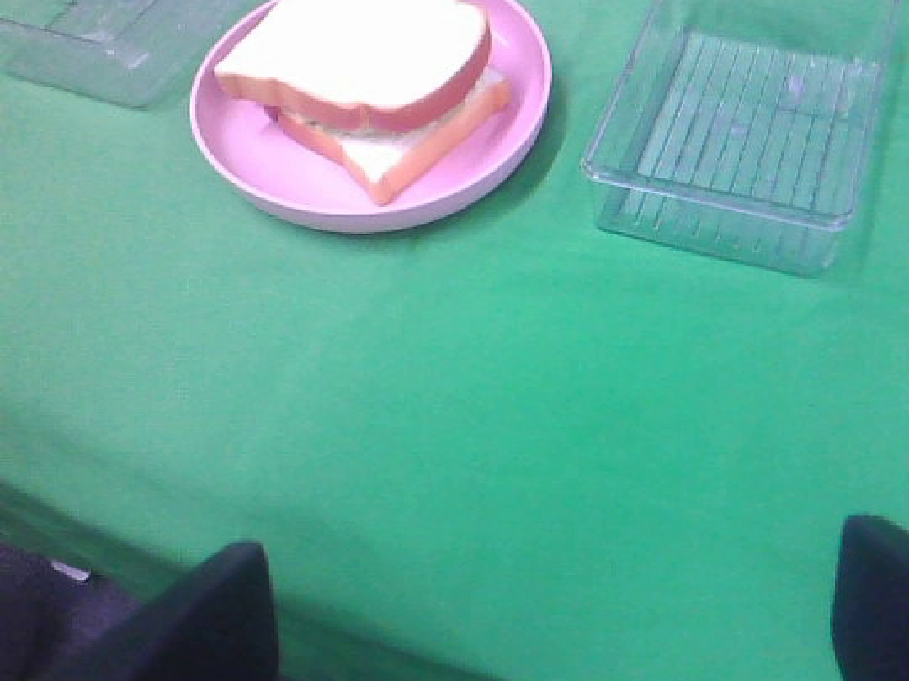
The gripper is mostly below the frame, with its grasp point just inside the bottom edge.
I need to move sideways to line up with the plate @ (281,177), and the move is 14.2 centimeters left.
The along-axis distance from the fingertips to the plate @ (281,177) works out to 39.4 centimeters.
